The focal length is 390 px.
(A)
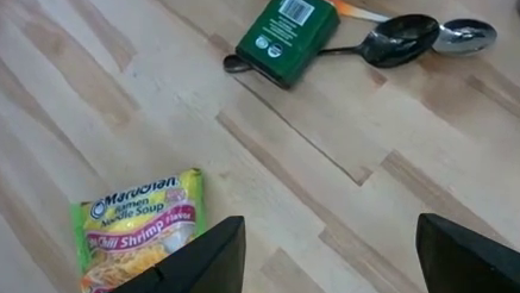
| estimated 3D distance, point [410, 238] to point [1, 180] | 47.0 cm |
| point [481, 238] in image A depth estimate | 8.4 cm |
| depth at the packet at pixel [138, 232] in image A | 34.9 cm |
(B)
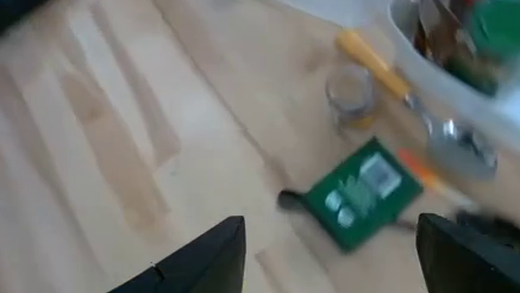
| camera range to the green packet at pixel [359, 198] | 29.2 cm |
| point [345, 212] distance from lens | 29.1 cm |
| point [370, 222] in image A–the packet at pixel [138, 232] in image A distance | 20.2 cm |
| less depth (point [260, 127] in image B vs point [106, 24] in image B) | Point [260, 127] in image B |
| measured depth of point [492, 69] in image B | 23.7 cm |
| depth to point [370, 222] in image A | 31.7 cm |
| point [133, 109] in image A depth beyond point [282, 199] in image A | 8.5 cm |
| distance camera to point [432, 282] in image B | 10.0 cm |
